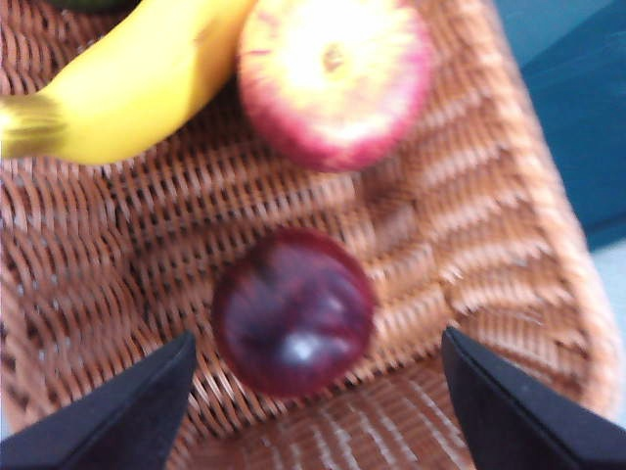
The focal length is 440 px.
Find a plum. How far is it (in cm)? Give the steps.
Position in the image: (294, 311)
Endpoints: (229, 367), (357, 262)
Size in the image = sqrt((357 - 229)^2 + (367 - 262)^2) = 166 px
Physical size: about 5.5 cm
Distance = focal length * physical size / size in the image = 440 * 5.5 / 166 = 14.6 cm
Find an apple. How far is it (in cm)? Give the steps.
Position in the image: (335, 79)
Endpoints: (240, 85), (429, 85)
Size in the image = 429 - 240 = 189 px
Physical size: about 6.4 cm
Distance = focal length * physical size / size in the image = 440 * 6.4 / 189 = 14.9 cm
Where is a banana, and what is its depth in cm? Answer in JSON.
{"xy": [128, 88], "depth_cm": 14.6}
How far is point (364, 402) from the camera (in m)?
0.192
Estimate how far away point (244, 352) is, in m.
0.143
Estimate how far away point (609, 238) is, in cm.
22.6
